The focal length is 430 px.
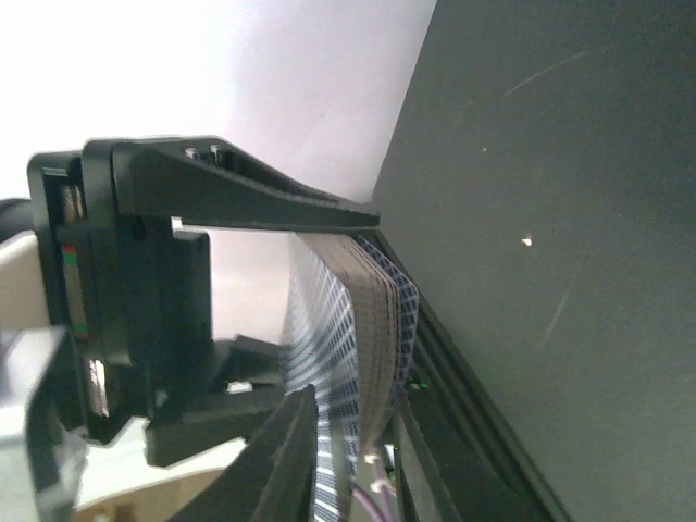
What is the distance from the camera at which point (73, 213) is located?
0.408 ft

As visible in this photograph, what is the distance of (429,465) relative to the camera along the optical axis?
0.211 feet

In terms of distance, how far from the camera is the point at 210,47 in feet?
1.50

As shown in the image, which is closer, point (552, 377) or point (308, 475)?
point (308, 475)

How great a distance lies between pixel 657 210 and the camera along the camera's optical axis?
0.21m

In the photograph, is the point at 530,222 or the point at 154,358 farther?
the point at 530,222

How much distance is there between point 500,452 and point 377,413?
0.782 feet

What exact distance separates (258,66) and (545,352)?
1.367 ft

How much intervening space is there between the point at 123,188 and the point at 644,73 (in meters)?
0.26

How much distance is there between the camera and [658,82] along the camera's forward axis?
215mm

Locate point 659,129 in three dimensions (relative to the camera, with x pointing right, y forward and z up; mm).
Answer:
(160, 212, 67)

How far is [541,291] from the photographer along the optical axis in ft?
0.91

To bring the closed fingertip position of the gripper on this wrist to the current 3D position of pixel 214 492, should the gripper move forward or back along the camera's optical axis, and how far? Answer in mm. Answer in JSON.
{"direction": "back", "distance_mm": 41}

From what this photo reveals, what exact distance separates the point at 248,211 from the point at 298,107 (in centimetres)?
43.0

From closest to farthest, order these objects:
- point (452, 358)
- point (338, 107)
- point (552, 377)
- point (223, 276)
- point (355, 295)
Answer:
point (355, 295) < point (552, 377) < point (452, 358) < point (338, 107) < point (223, 276)

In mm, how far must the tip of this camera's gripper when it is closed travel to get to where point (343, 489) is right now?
20

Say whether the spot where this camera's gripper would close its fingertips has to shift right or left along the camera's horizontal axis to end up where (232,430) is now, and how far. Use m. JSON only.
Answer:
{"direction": "left", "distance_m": 0.043}

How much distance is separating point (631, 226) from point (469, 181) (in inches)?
5.86

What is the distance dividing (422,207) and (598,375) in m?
0.23

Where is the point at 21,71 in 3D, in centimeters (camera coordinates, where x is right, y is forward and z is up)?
(-32.8, 42.8, 19.4)

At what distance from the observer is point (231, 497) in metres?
0.05

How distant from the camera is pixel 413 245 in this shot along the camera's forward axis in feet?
1.41

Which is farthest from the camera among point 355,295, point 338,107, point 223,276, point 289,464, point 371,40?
point 223,276

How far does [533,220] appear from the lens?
287mm

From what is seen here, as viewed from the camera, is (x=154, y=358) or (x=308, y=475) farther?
(x=154, y=358)

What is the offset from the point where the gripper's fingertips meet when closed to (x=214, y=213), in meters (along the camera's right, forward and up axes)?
(-0.041, 0.030, 0.048)

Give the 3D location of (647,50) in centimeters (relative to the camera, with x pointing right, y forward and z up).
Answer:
(16.0, 22.1, 11.1)
